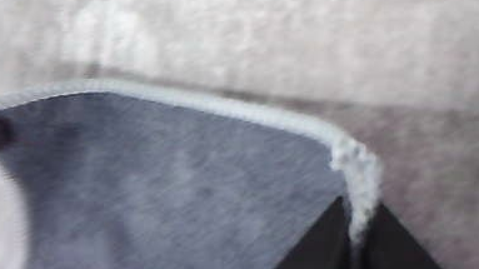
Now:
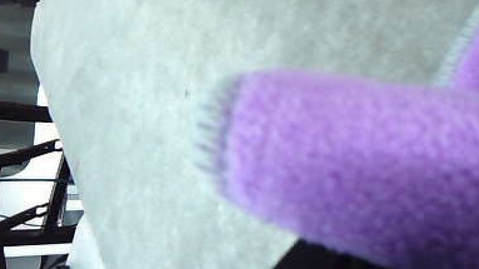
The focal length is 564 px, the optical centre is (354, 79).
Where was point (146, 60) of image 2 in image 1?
out of view
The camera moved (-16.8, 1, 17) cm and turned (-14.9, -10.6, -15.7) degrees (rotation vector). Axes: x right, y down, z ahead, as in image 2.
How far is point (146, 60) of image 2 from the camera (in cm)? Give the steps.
Match in image 1: out of view, so can't triangulate
Estimated depth ~ 38.0 cm
